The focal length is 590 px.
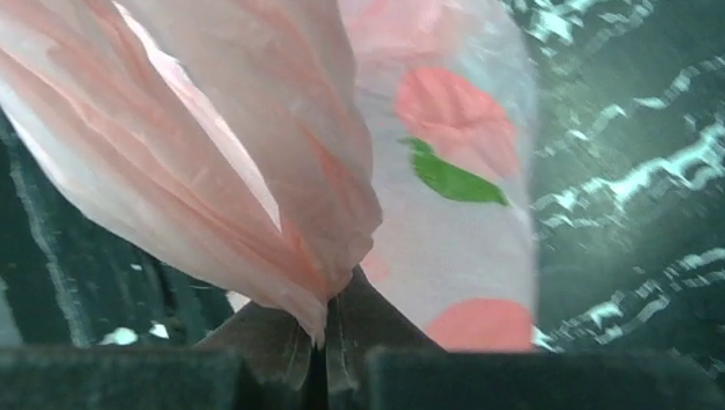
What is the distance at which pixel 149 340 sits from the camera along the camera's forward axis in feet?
1.348

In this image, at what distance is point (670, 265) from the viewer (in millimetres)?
327

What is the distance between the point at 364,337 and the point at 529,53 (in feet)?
0.924

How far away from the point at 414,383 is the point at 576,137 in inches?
12.61

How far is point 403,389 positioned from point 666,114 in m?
0.330

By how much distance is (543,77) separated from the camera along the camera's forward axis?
0.329 m

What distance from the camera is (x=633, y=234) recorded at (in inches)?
12.95

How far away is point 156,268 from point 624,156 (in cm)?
30.7

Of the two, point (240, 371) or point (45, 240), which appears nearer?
point (240, 371)

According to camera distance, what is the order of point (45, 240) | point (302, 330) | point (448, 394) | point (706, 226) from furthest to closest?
point (45, 240) > point (706, 226) > point (302, 330) > point (448, 394)

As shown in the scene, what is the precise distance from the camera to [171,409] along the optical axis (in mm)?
32

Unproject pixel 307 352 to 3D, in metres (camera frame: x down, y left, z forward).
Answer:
(0.020, 0.007, 0.079)

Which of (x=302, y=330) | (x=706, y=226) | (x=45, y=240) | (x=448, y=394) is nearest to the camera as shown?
(x=448, y=394)

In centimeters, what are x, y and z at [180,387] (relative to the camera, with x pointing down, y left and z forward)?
(1.0, 1.0, 3.3)

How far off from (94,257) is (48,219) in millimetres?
46

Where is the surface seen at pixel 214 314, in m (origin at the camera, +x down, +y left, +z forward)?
(0.074, 0.101, 0.398)

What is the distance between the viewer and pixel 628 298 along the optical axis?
1.094ft

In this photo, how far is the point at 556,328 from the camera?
344mm

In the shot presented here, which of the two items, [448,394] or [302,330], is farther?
[302,330]

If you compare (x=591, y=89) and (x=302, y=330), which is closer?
(x=302, y=330)

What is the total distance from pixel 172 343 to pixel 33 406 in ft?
1.319

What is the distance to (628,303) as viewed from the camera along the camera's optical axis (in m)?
0.334

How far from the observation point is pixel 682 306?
1.076 ft
